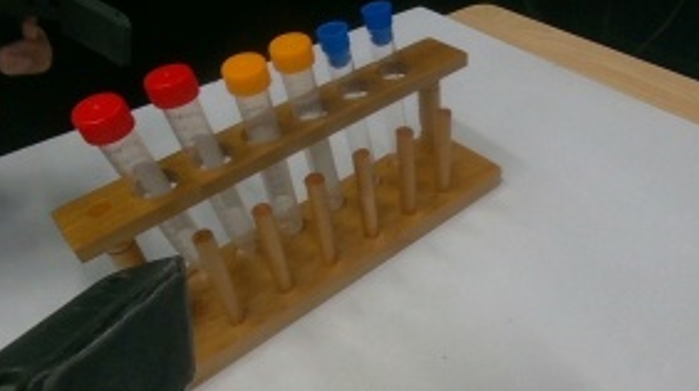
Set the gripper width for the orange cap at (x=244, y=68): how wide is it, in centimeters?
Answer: 1.9 centimeters, roughly.
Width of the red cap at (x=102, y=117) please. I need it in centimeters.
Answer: Approximately 2.1 centimeters.
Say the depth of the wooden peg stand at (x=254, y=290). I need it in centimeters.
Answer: Estimated at 29.5 centimeters.
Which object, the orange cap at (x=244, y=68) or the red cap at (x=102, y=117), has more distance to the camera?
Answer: I'd go with the orange cap.
